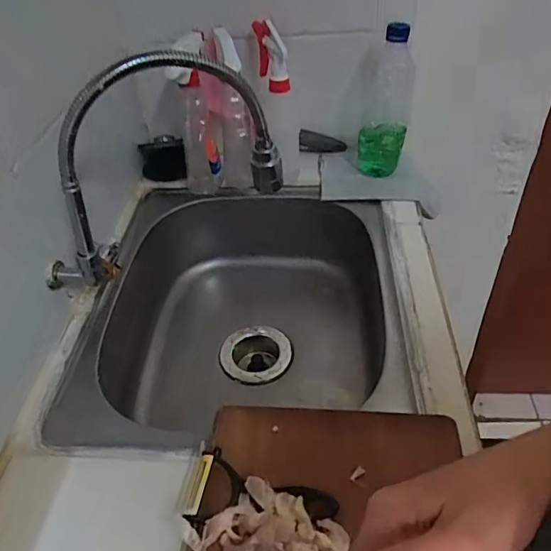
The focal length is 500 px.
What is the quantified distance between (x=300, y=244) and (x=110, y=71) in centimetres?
45.3

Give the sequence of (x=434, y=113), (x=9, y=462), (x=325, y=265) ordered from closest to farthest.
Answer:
(x=9, y=462) < (x=434, y=113) < (x=325, y=265)

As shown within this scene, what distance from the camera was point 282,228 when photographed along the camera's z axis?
2.705 ft

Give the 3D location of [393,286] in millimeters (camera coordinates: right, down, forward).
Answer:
(145, 14, 618)

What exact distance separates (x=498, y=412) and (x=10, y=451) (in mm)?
1452

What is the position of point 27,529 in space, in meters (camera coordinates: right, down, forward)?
(-0.215, 0.220, 0.433)

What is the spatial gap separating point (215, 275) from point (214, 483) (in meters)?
0.498

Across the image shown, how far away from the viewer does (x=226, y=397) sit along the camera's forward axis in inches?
27.69

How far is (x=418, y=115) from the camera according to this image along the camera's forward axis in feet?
2.598

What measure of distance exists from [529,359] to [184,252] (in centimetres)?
123.7

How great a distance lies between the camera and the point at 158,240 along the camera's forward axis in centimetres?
82.7

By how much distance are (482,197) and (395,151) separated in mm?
247

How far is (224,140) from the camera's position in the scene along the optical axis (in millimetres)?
820

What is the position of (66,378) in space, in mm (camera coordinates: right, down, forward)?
(-233, 115, 558)

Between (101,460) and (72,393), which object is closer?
(101,460)

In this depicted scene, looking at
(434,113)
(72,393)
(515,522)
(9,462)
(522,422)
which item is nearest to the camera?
(515,522)

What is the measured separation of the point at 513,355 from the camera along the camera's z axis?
1.558 m

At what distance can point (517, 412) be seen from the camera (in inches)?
60.54

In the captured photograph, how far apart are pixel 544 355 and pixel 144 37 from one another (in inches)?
57.38

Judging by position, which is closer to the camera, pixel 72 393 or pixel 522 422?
pixel 72 393

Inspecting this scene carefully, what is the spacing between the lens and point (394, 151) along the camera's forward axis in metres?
0.796

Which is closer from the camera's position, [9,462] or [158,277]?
[9,462]

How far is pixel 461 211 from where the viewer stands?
0.937 metres
